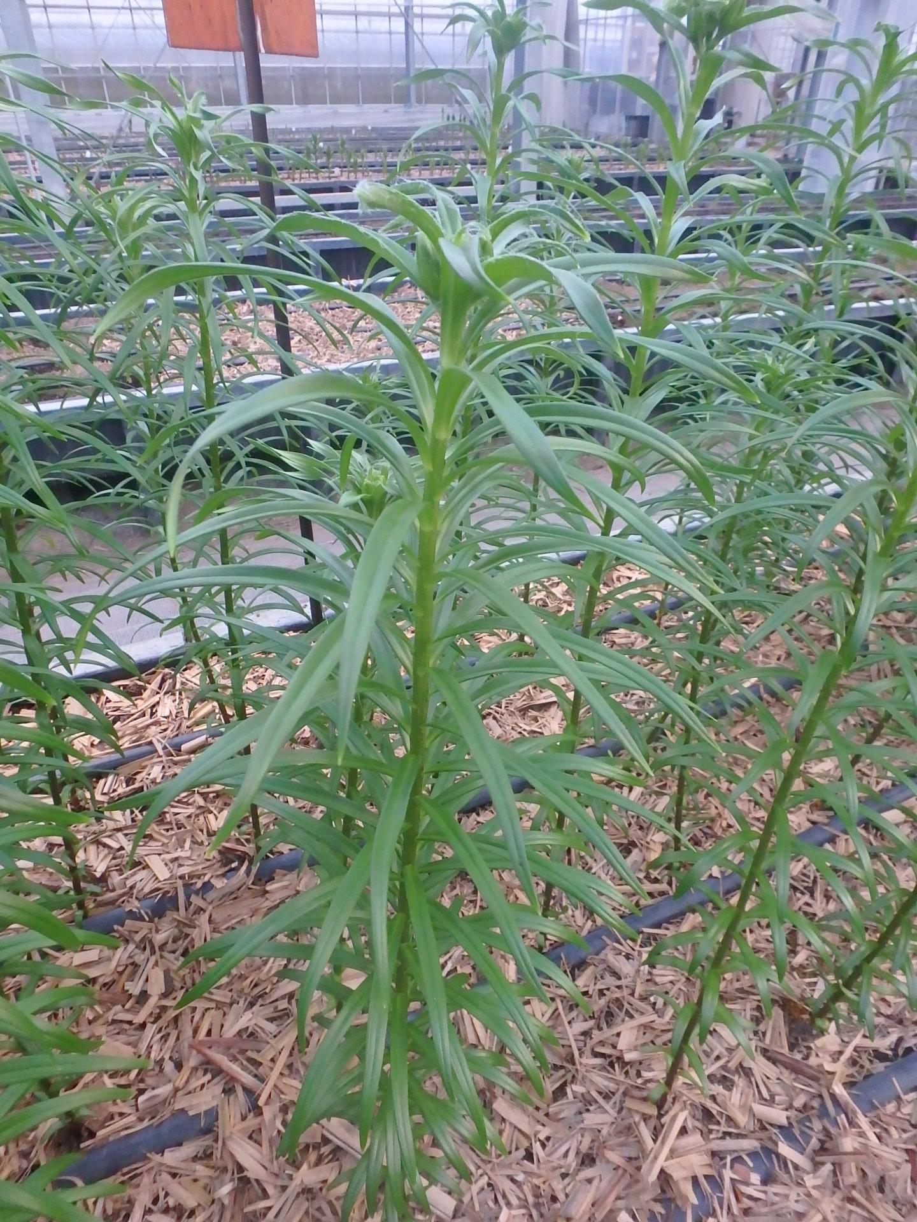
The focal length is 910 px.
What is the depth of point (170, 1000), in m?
0.664
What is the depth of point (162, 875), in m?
0.737
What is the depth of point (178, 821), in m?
0.785
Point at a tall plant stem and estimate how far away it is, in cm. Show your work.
Pixel: (419, 692)
Edge pixels: (400, 1019), (434, 438)
Span in the image = √((434 - 400)² + (1019 - 438)²) = 582 px
Physical span ≈ 27.3 cm
Depth = focal length · physical span / span in the image = 910 · 27.3 / 582 = 42.7 cm
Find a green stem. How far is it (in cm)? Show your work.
Pixel: (223, 554)
Edge pixels: (199, 294), (257, 847)
Span in the image = √((257 - 199)² + (847 - 294)²) = 556 px
Physical span ≈ 41.3 cm
Depth = focal length · physical span / span in the image = 910 · 41.3 / 556 = 67.6 cm
